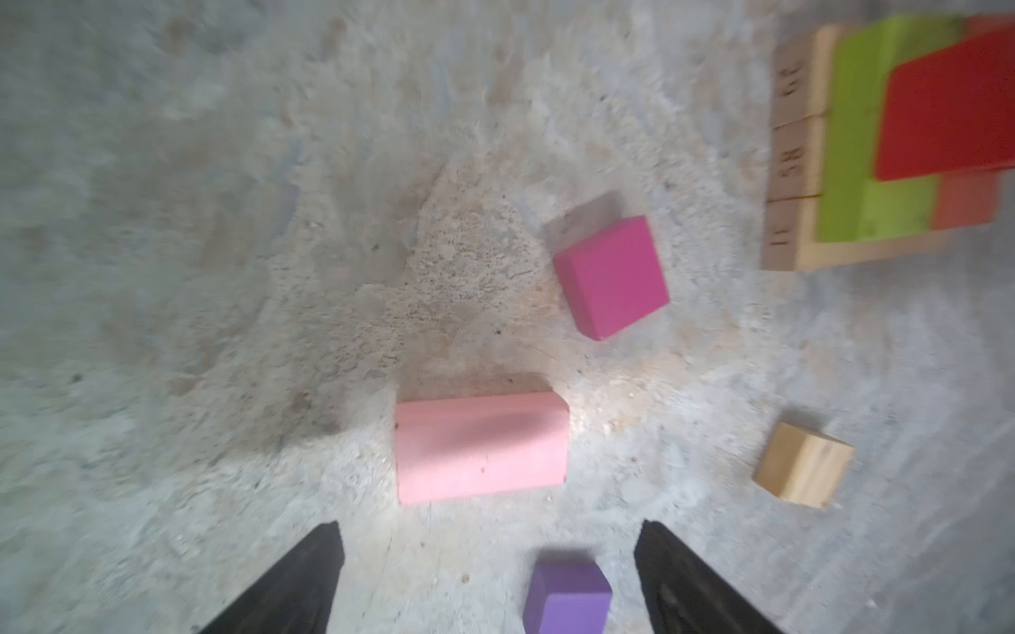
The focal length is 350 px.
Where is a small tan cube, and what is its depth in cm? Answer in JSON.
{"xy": [805, 463], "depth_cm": 15.4}
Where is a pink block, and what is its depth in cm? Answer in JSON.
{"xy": [481, 445], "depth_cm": 12.1}
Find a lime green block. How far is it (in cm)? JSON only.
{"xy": [868, 210], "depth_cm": 11.5}
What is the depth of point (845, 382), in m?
0.168
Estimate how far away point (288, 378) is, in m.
0.118
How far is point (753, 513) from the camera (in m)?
0.173
